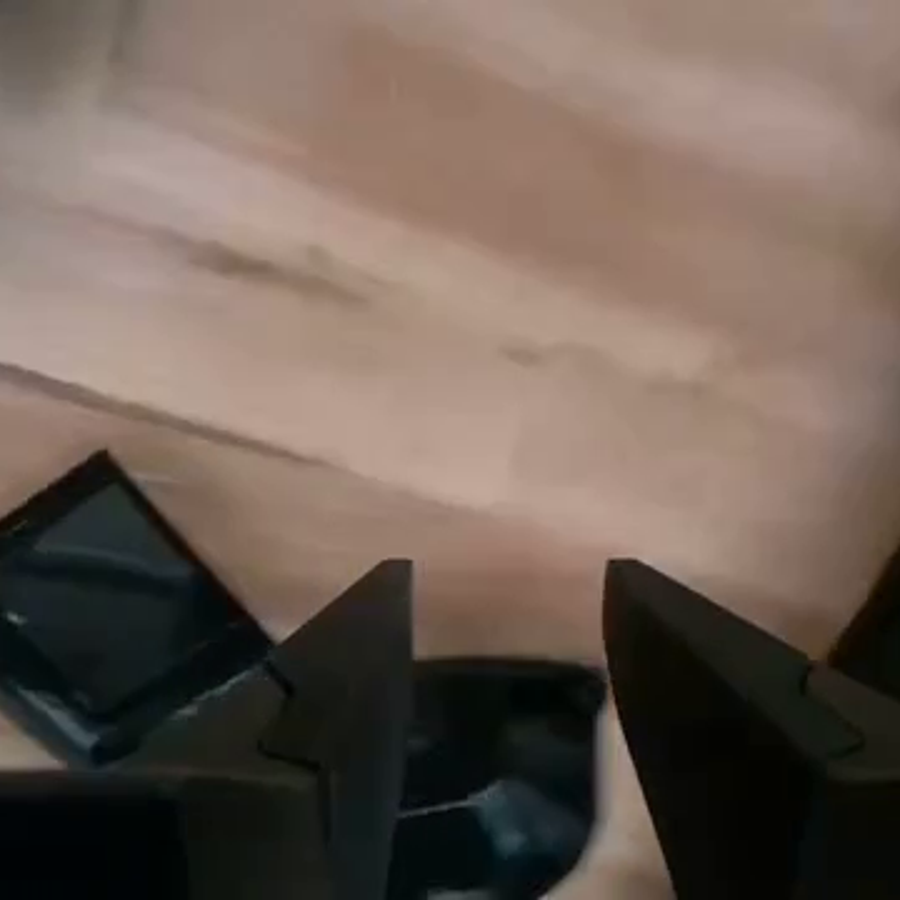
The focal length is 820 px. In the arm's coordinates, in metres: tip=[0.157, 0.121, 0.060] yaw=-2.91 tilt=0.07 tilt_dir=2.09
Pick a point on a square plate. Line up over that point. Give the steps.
Square plate: pixel (91, 601)
Spot straight below the gripper: (485, 388)
Offset right in the picture ≈ -0.090 m
Offset up in the picture ≈ -0.047 m
Picture right, in the arm's axes = (cos(yaw), sin(yaw)) = (cos(-2.91), sin(-2.91)) = (-0.973, -0.230)
Picture up, in the arm's axes = (-sin(yaw), cos(yaw)) = (0.230, -0.973)
Move = offset right · picture right + offset up · picture up = -0.090 · (-0.973, -0.230) + (-0.047) · (0.230, -0.973) = (0.077, 0.066) m
Goal = tip + move = (0.157, 0.121) + (0.077, 0.066) = (0.234, 0.187) m
Distance to move = √(0.077² + 0.066²) = 0.101 m
Lined up before the move (within 0.02 m)? 0.101 ≥ 0.02, so no
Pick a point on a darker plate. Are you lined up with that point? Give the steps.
Darker plate: pixel (488, 736)
Spot straight below the gripper: (485, 388)
Offset right in the picture ≈ 0.003 m
Offset up in the picture ≈ -0.091 m
Picture right, in the arm's axes = (cos(yaw), sin(yaw)) = (cos(-2.91), sin(-2.91)) = (-0.973, -0.230)
Picture up, in the arm's axes = (-sin(yaw), cos(yaw)) = (0.230, -0.973)
Move = offset right · picture right + offset up · picture up = 0.003 · (-0.973, -0.230) + (-0.091) · (0.230, -0.973) = (-0.024, 0.088) m
Goal = tip + move = (0.157, 0.121) + (-0.024, 0.088) = (0.133, 0.209) m
Distance to move = √((-0.024)² + 0.088²) = 0.091 m
Lined up (within 0.02 m)? 0.091 ≥ 0.02, so no
